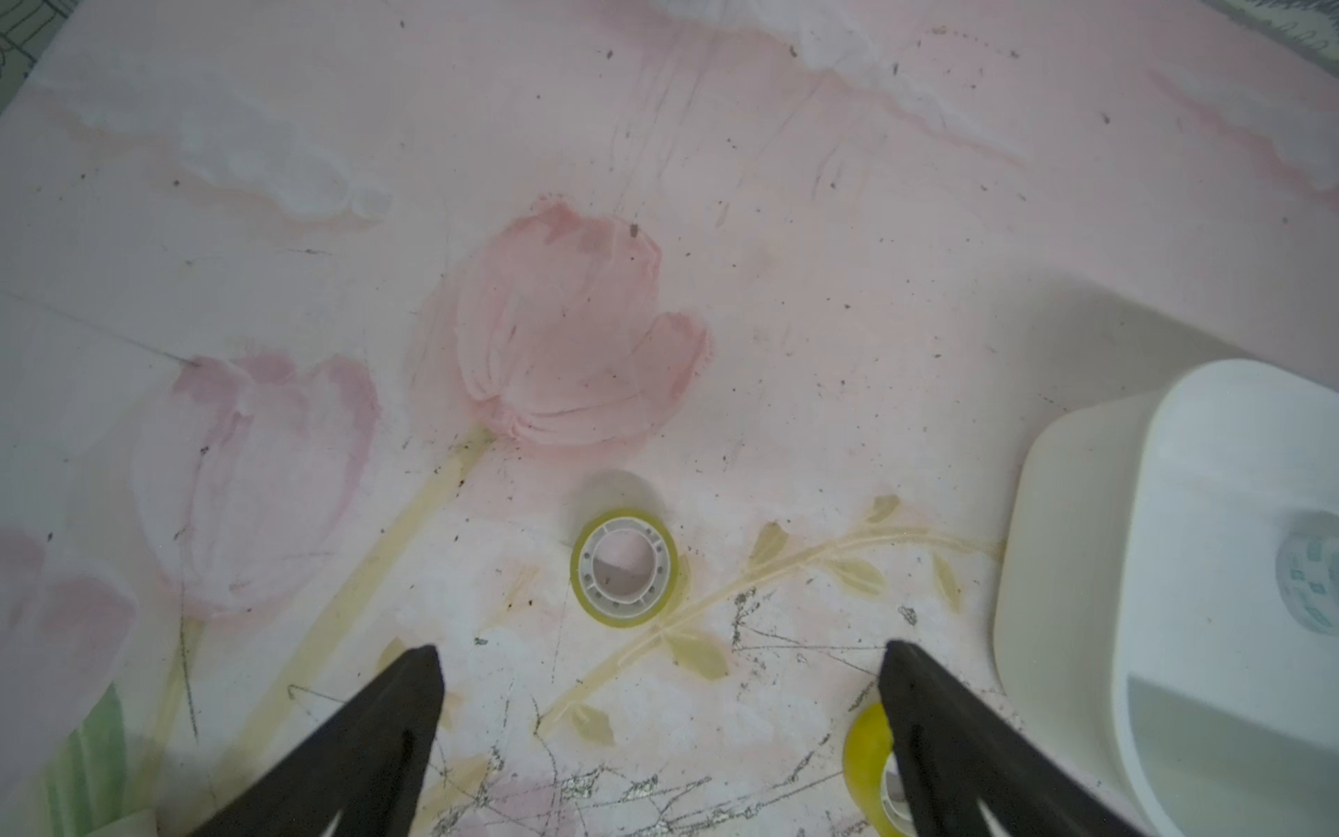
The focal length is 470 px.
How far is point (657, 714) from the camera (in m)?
0.193
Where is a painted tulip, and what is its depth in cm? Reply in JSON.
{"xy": [248, 463], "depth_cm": 18.7}
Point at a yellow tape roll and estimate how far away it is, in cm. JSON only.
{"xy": [616, 605], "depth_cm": 18.9}
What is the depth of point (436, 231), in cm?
20.9
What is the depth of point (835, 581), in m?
0.209
